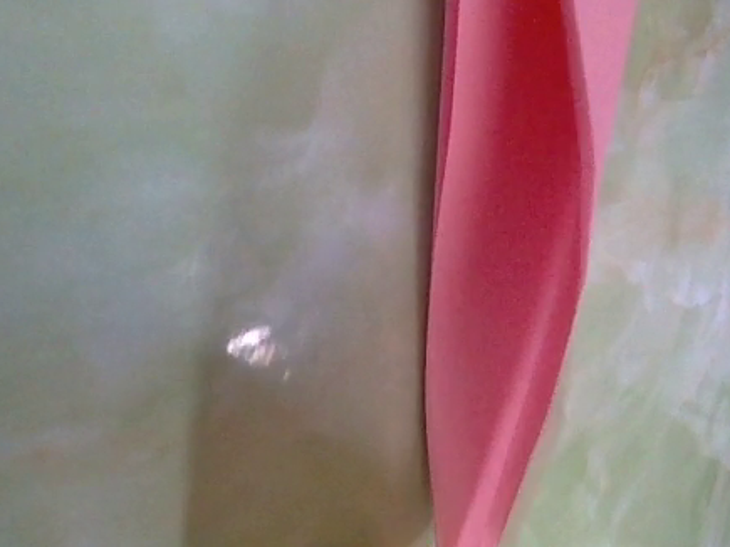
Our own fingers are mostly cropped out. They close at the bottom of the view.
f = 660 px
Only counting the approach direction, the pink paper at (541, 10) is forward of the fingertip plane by 9 mm.
